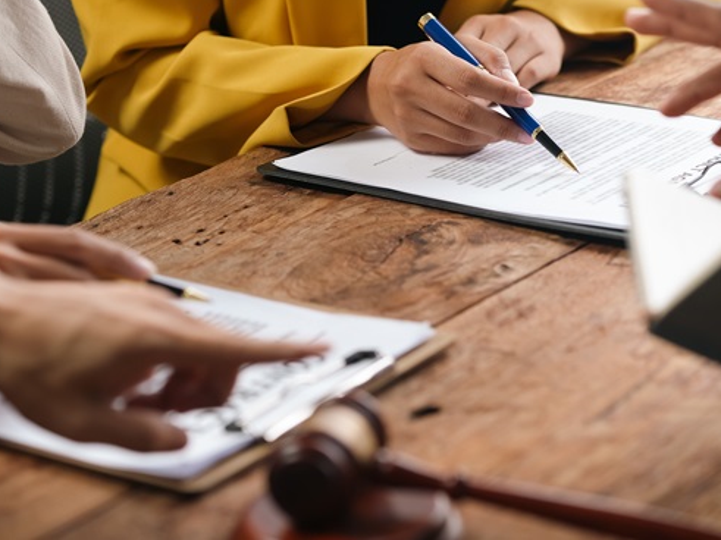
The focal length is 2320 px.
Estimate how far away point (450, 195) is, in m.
1.265
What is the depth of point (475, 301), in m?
1.138
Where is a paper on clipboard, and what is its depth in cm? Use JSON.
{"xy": [533, 169], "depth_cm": 129.5}
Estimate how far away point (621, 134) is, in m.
1.340
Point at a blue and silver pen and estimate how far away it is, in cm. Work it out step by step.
Position in the image: (510, 110)
Edges: (423, 15), (577, 172)
Size in the image = √((577 - 423)² + (172 - 15)²) = 220 px
True size ≈ 13.0 cm
Distance = focal length × true size / size in the image = 2320 × 13.0 / 220 = 137.1 cm
